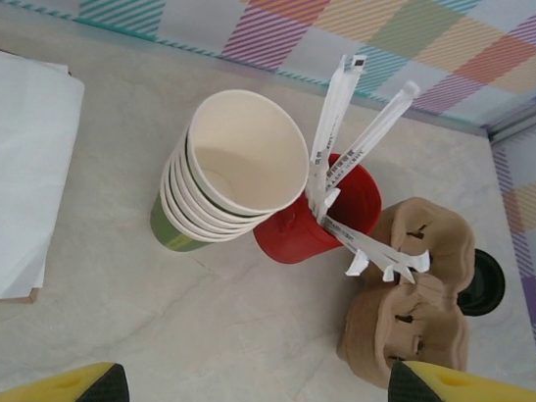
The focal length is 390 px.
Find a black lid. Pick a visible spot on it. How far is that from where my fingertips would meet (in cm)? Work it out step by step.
Where the fingertips would meet: at (258, 382), depth ≈ 9.3 cm
Black lid: at (483, 294), depth ≈ 51.9 cm
Ahead = object depth - fingertip depth = 51.9 - 9.3 = 42.6 cm
Right of the fingertips ≈ 31.0 cm
Down from the fingertips ≈ 4.4 cm
Total distance = √(ahead² + right² + down²) = √(42.6² + 31.0² + 4.4²) = 52.9 cm
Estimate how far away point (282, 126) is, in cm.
28.1
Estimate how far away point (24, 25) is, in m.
0.402
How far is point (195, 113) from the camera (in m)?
0.250
